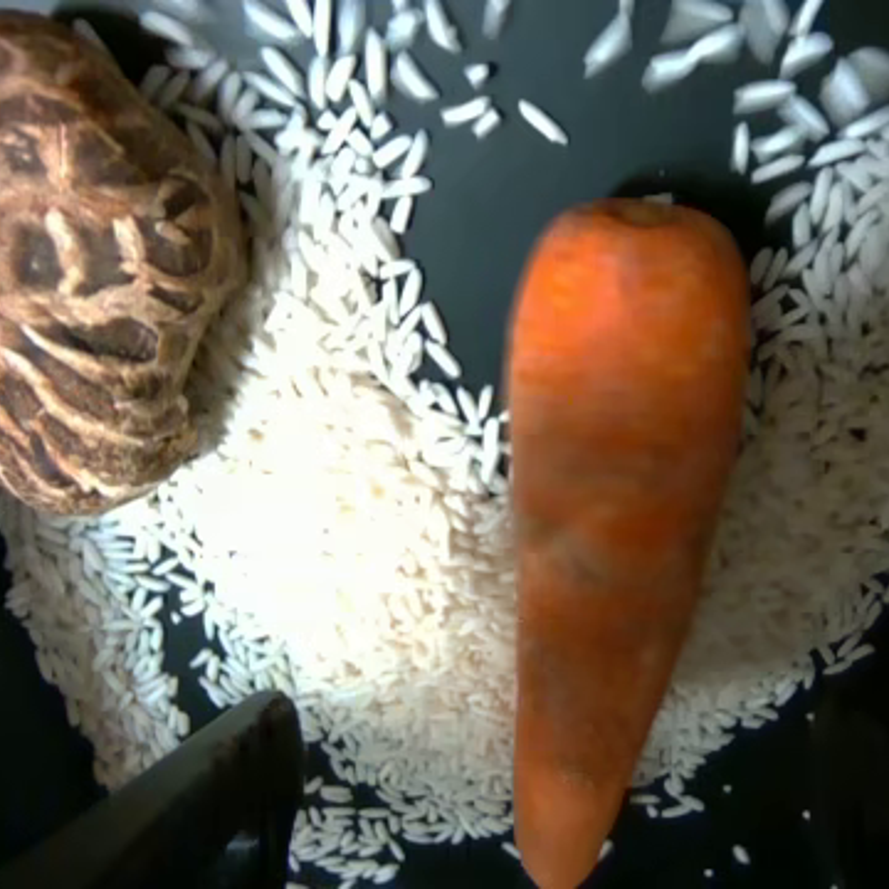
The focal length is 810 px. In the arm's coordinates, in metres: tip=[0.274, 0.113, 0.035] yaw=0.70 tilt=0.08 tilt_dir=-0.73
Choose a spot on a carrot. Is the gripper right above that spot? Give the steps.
Carrot: at (613, 495)
Spot straight below the gripper: (551, 621)
Error right in the image ~ 0.007 m
Error up in the image ~ 0.023 m
Image right, in the arm's axes = (cos(yaw), sin(yaw)) = (cos(0.70), sin(0.70)) = (0.765, 0.644)
Image up, in the arm's axes = (-sin(yaw), cos(yaw)) = (-0.644, 0.765)
Move = error right * image right + error up * image up = 0.007 * (0.765, 0.644) + 0.023 * (-0.644, 0.765) = (-0.009, 0.022) m
Goal = tip + move = (0.274, 0.113) + (-0.009, 0.022) = (0.265, 0.135) m
Length of the move = sqrt((-0.009)**2 + 0.022**2) = 0.024 m
Lined up (within 0.02 m)? 0.024 >= 0.02, so no
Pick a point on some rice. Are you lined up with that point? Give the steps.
Rice: at (356, 544)
Spot straight below the gripper: (551, 621)
Error right in the image ~ -0.033 m
Error up in the image ~ -0.007 m, ignoring height (the point only appears above the landing spot because of the viewpoint)
Image right, in the arm's axes = (cos(yaw), sin(yaw)) = (cos(0.70), sin(0.70)) = (0.765, 0.644)
Image up, in the arm's axes = (-sin(yaw), cos(yaw)) = (-0.644, 0.765)
Move = error right * image right + error up * image up = -0.033 * (0.765, 0.644) + (-0.007) * (-0.644, 0.765) = (-0.021, -0.027) m
Goal = tip + move = (0.274, 0.113) + (-0.021, -0.027) = (0.253, 0.086) m
Length of the move = sqrt((-0.021)**2 + (-0.027)**2) = 0.034 m
Lined up (within 0.02 m)? 0.034 >= 0.02, so no
